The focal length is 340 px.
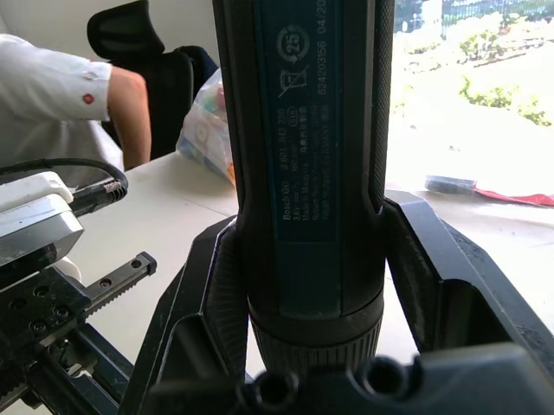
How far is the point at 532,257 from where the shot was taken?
10.98 inches

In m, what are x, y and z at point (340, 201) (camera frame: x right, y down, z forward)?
(0.013, -0.001, 0.069)

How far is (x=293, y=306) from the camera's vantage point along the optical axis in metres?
0.080

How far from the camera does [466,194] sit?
0.357m

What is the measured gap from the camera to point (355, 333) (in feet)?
0.277

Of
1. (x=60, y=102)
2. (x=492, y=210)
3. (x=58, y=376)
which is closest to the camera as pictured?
(x=58, y=376)

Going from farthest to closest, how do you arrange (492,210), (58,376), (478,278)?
(492,210) → (58,376) → (478,278)

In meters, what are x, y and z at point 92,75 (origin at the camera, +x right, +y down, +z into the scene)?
(-0.382, -0.269, 0.691)

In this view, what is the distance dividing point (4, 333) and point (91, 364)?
32 millimetres

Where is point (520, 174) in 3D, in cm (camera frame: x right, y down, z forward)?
(25.1, -3.3, 34.6)

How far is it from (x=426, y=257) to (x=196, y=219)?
35.4cm

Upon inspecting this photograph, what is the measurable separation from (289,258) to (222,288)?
16 millimetres

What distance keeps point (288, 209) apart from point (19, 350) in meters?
0.117

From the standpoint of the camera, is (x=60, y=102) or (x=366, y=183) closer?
(x=366, y=183)

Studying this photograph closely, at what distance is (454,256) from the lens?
0.205 feet

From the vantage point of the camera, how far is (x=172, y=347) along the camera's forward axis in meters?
0.057

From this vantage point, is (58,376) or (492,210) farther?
(492,210)

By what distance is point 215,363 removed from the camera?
0.205 feet

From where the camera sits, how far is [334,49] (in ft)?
0.195

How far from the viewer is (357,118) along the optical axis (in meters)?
0.064

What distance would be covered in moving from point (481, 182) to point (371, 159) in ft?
1.142

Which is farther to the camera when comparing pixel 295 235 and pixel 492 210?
pixel 492 210

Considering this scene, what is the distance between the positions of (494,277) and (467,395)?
2.6 cm
